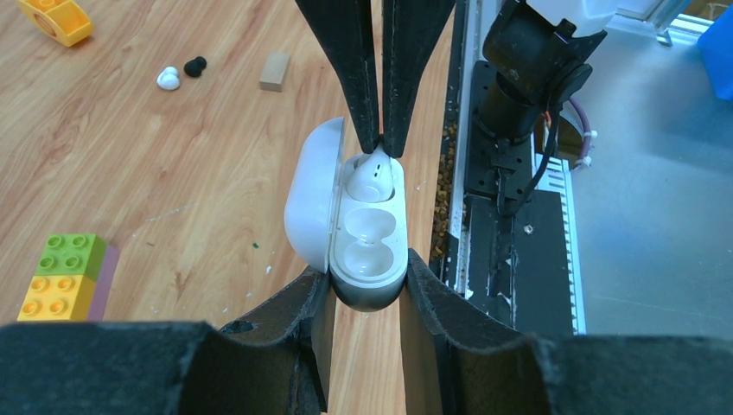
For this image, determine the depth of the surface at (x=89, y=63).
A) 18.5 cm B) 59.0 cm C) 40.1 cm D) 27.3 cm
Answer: C)
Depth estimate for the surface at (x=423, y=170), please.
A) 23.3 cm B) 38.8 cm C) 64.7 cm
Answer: B)
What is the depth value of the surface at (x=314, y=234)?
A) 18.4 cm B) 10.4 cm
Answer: B)
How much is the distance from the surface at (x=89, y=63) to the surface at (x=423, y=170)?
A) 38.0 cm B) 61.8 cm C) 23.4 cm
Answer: A)
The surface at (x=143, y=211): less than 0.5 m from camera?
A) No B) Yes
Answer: B)
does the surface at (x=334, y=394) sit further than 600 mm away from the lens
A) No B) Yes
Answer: A)
